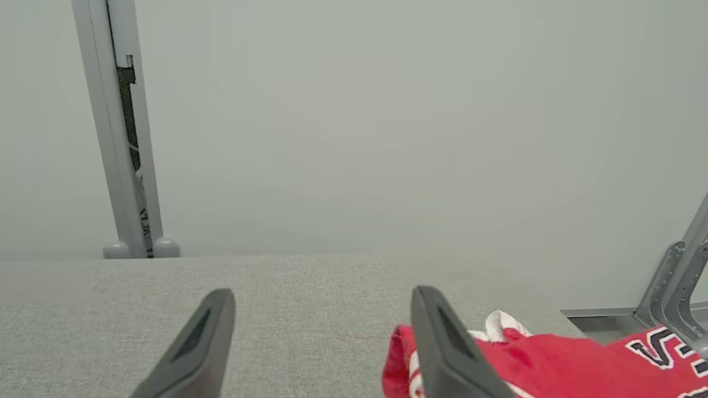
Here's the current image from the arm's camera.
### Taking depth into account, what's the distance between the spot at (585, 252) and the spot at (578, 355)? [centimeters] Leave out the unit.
66.5

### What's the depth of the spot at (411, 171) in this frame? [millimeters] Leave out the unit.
678

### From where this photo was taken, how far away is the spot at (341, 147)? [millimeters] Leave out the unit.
635

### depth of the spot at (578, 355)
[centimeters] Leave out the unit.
22.1

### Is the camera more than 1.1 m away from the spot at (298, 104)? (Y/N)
N.

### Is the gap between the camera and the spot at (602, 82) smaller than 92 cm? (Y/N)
Y.

